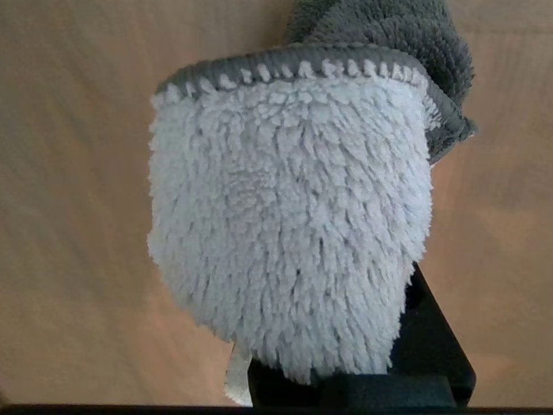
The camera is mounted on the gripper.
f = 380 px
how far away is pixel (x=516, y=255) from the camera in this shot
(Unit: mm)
~211 mm
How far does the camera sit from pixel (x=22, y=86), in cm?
~17.5 cm
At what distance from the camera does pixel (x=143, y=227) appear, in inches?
~8.5 in
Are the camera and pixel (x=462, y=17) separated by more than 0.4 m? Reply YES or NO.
NO
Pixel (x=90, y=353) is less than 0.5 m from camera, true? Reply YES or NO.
YES
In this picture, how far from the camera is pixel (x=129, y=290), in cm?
~24.7 cm
